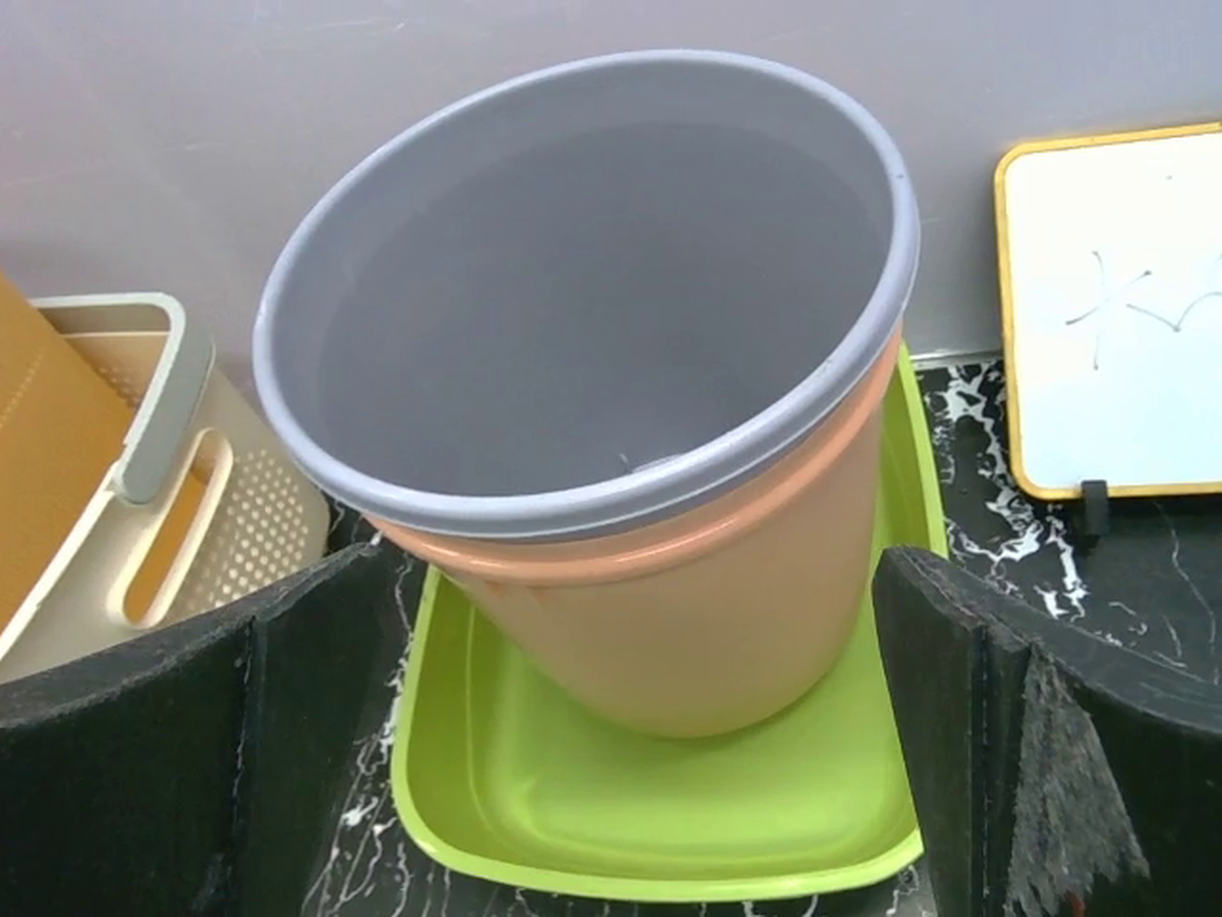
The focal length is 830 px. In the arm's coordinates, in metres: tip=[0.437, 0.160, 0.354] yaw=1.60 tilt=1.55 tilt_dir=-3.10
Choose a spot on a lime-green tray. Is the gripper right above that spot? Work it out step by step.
Lime-green tray: at (552, 803)
Spot straight below the gripper: (779, 878)
Error right in the picture ≈ -0.125 m
Error up in the picture ≈ 0.058 m
Picture right, in the arm's axes = (cos(yaw), sin(yaw)) = (cos(1.60), sin(1.60)) = (-0.029, 1.000)
Picture up, in the arm's axes = (-sin(yaw), cos(yaw)) = (-1.000, -0.029)
Move = error right · picture right + error up · picture up = -0.125 · (-0.029, 1.000) + 0.058 · (-1.000, -0.029) = (-0.054, -0.127) m
Goal = tip + move = (0.437, 0.160) + (-0.054, -0.127) = (0.383, 0.033) m
Distance to move = √((-0.054)² + (-0.127)²) = 0.138 m
Lined up (within 0.02 m)? 0.138 ≥ 0.02, so no
